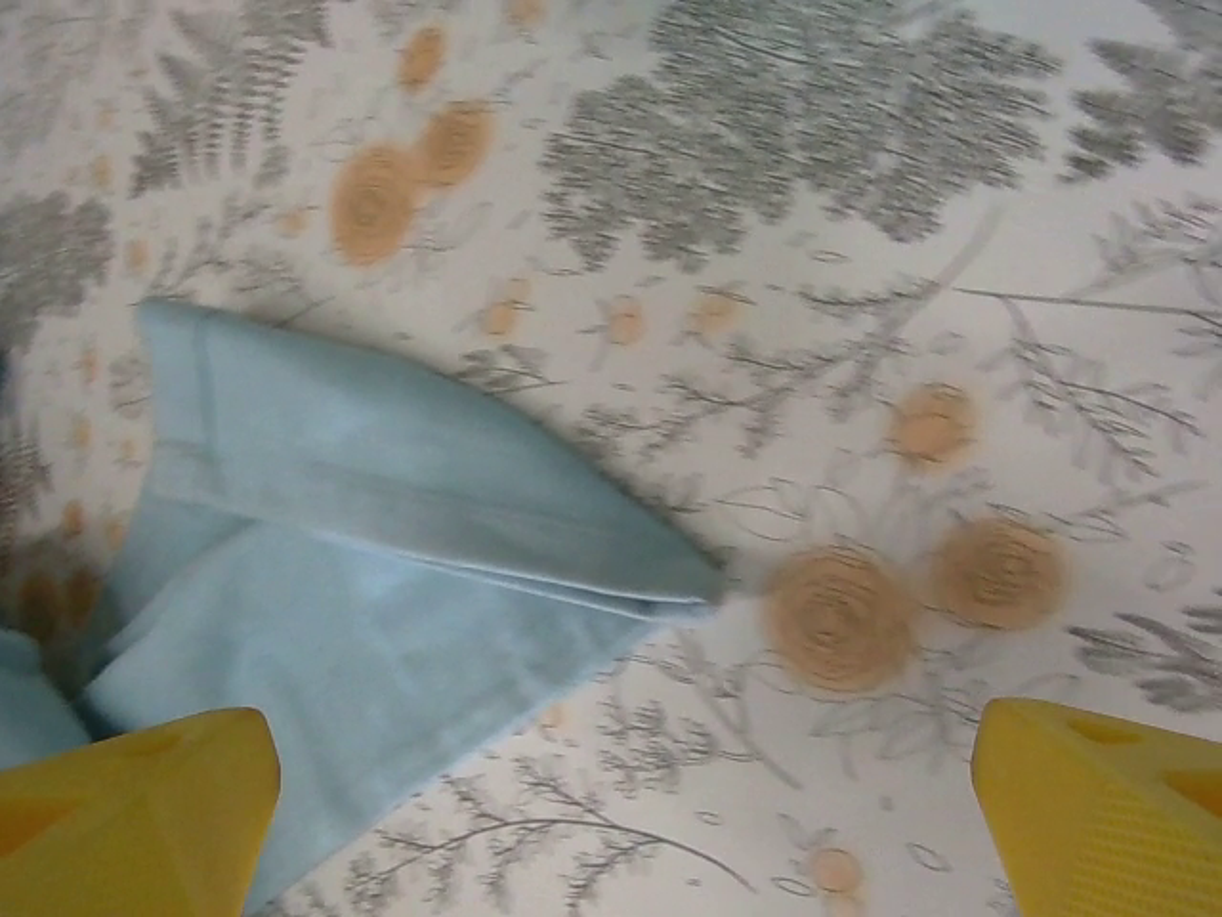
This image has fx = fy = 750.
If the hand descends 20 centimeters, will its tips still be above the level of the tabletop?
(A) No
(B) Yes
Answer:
A
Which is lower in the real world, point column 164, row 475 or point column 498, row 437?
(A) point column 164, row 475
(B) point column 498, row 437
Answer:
B
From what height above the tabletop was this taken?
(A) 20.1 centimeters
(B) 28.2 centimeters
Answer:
A
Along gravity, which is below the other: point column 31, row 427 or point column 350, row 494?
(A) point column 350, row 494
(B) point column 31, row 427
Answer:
B
